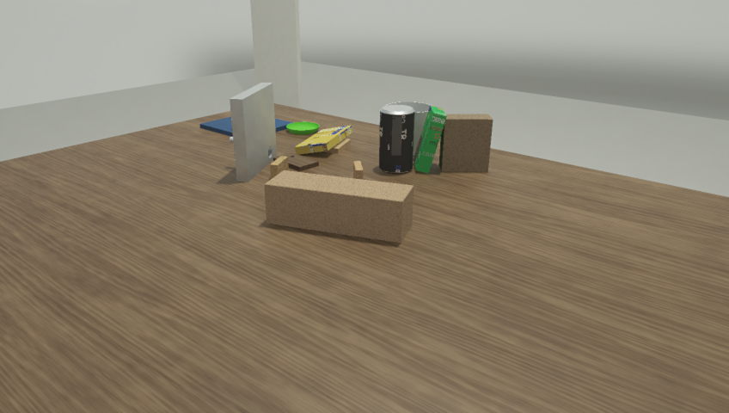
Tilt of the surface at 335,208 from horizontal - 90 deg
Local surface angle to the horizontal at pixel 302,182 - 0 deg
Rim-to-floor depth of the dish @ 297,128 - 1.0 cm
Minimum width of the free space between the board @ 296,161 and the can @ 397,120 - 12.1 cm
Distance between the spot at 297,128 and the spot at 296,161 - 27.6 cm
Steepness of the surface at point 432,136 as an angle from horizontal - 90 deg
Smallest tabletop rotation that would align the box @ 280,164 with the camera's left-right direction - 76 deg
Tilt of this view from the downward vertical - 67 deg
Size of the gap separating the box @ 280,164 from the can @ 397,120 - 17.7 cm
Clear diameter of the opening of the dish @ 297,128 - 7.7 cm
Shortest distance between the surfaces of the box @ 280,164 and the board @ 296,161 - 1.3 cm
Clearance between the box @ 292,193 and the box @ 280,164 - 13.5 cm
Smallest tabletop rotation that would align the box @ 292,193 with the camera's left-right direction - 18 deg
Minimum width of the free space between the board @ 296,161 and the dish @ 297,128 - 16.4 cm
